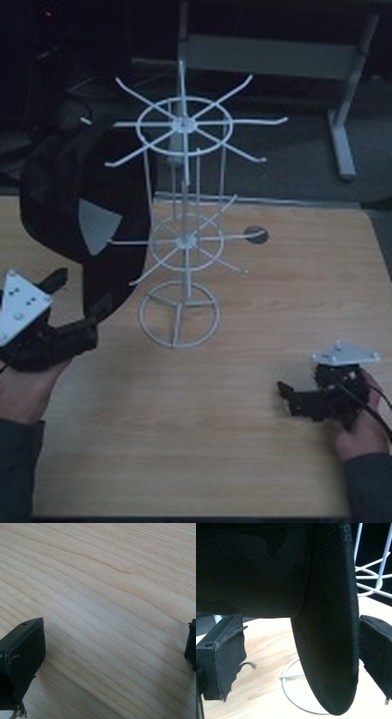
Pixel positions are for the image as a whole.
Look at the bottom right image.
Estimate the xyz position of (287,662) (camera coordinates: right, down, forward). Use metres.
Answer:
(-0.014, 0.088, 0.377)

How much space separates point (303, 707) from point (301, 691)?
3.1cm

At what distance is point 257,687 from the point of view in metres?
0.322

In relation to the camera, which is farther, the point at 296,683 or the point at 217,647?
the point at 296,683

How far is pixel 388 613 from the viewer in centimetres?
56.9

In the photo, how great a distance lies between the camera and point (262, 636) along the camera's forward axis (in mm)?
455

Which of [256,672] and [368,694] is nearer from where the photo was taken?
[368,694]

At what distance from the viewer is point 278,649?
41.2 cm

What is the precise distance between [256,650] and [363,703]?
24.0 cm

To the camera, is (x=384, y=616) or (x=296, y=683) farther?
(x=384, y=616)

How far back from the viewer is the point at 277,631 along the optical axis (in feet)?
1.566

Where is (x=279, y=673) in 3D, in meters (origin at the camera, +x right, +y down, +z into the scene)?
(-0.029, 0.105, 0.351)

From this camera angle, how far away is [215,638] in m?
0.077

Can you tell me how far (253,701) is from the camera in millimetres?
299

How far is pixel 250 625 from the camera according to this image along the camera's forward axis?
19.83 inches

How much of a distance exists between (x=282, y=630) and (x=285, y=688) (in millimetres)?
190

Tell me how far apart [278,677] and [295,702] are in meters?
0.061

